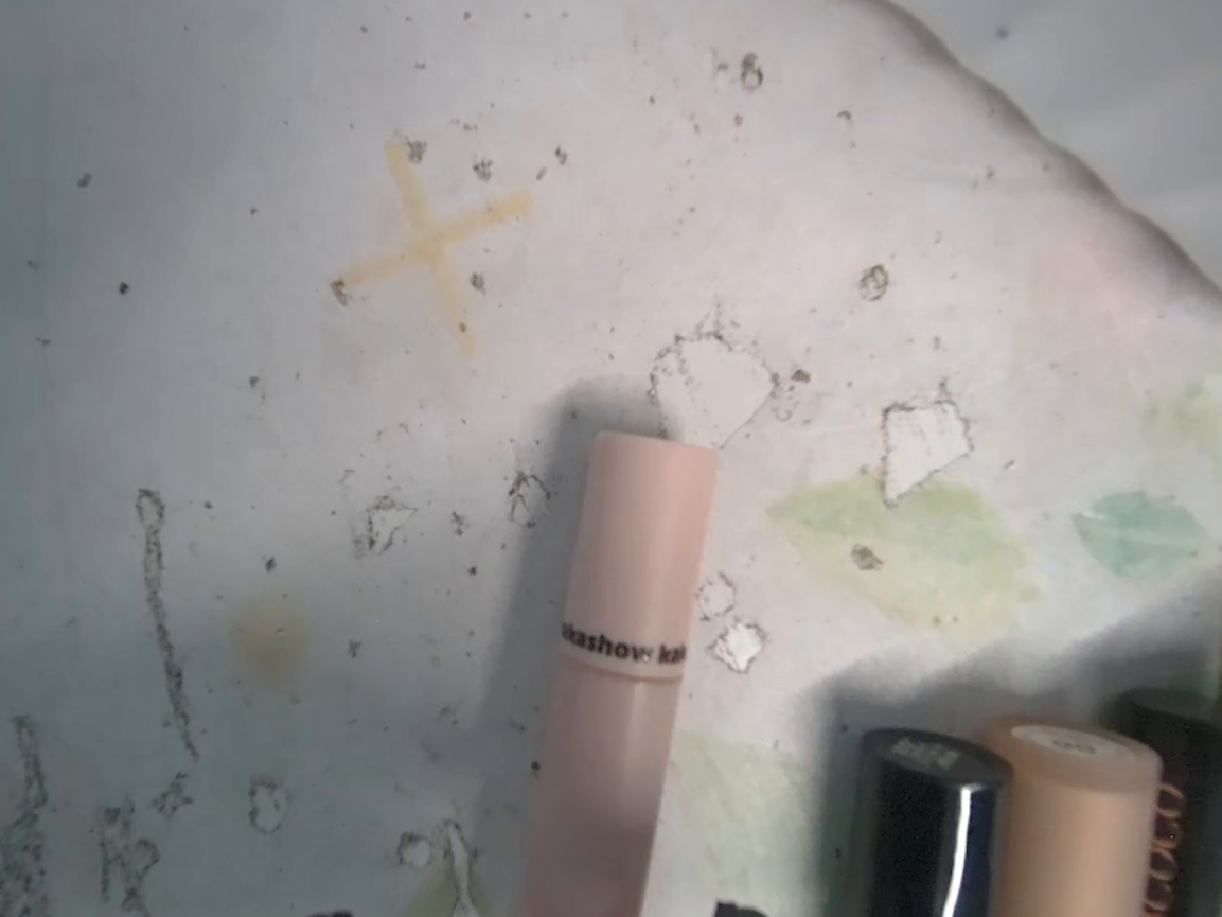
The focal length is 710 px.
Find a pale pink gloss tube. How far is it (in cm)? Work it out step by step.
Position in the image: (620, 663)
Edge pixels: (541, 759), (664, 780)
Size in the image = sqrt((664 - 541)**2 + (780 - 759)**2) = 125 px
Physical size ~ 1.8 cm
Depth = focal length * physical size / size in the image = 710 * 1.8 / 125 = 10.2 cm
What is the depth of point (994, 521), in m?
0.115
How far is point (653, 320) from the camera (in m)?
0.111
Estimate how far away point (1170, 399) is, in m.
0.113
